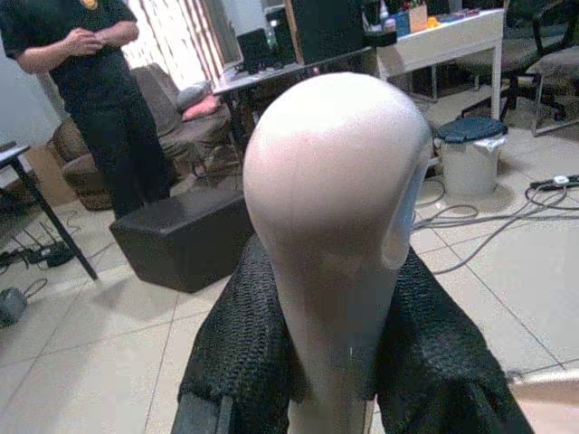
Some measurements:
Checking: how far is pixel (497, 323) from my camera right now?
36.4 inches.

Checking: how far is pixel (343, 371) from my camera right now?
2.6 inches.

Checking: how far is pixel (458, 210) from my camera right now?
54.0 inches.

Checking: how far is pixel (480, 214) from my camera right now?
51.7 inches.

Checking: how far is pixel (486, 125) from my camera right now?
51.6 inches.

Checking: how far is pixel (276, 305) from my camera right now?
2.4 inches.

